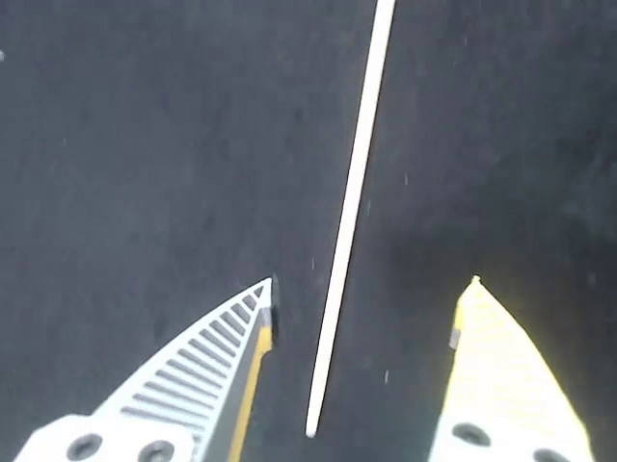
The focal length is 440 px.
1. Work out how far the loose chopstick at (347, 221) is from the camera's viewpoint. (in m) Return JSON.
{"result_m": 0.187}
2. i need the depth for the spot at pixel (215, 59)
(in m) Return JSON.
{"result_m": 0.187}
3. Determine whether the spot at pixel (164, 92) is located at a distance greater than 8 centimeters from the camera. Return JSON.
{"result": true}
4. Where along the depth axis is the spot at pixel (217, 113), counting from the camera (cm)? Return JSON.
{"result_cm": 18.8}
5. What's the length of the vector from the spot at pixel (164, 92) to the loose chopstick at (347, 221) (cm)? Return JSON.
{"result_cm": 9.7}
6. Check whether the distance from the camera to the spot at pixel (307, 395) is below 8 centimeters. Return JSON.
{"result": false}
